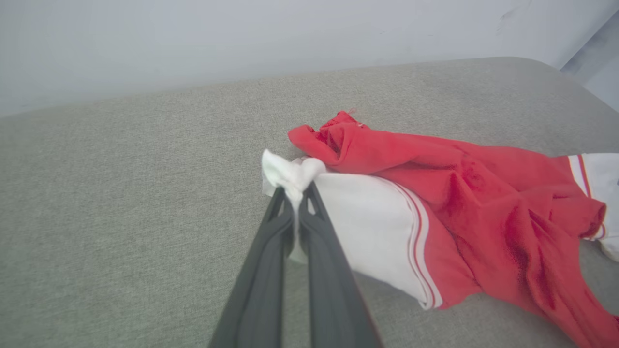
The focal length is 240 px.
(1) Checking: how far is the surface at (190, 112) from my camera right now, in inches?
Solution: Approx. 11.2 inches
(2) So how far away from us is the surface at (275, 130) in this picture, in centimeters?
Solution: Approx. 26.7 centimeters
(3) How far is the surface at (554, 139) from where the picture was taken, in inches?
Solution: Approx. 11.7 inches
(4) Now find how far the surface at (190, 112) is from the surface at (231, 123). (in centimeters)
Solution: Approx. 5.8 centimeters
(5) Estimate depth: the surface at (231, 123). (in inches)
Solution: Approx. 10.7 inches
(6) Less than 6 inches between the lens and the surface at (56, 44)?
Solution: No
